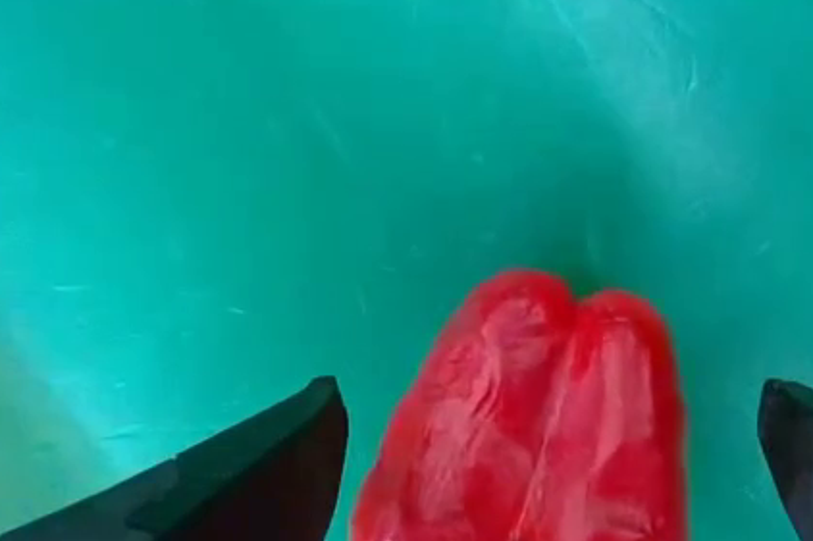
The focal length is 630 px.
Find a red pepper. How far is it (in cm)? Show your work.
Position in the image: (530, 466)
Opposite edges: (380, 454), (682, 454)
Span in the image = 682 - 380 = 302 px
Physical span ≈ 5.5 cm
Distance = focal length * physical span / span in the image = 630 * 5.5 / 302 = 11.5 cm
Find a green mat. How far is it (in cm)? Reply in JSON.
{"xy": [170, 158], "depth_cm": 15.7}
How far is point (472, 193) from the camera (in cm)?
15.2
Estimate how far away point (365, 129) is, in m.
0.151
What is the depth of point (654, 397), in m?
0.112
